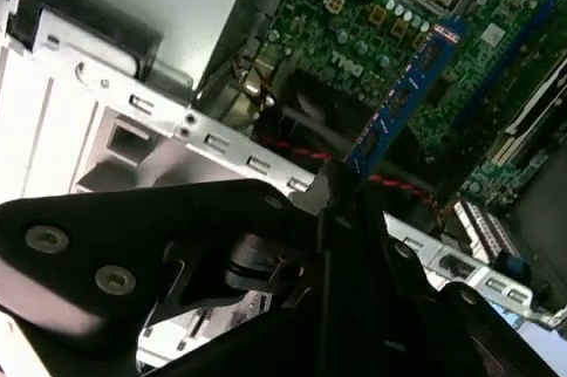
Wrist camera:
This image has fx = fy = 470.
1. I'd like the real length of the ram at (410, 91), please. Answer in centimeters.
5.8 cm.
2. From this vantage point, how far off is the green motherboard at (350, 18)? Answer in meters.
It's 0.332 m away.
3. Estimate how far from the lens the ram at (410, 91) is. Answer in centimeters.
14.8 cm or so.
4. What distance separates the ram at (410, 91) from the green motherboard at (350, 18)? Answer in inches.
Approximately 8.4 in.
